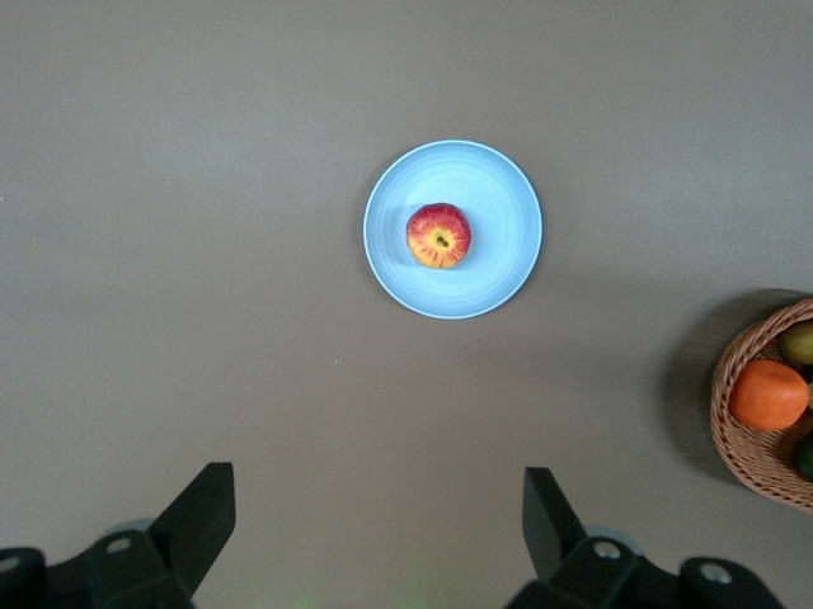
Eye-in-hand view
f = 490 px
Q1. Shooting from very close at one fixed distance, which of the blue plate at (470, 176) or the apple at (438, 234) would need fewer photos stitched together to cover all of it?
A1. the apple

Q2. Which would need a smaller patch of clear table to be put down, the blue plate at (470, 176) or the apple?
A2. the apple

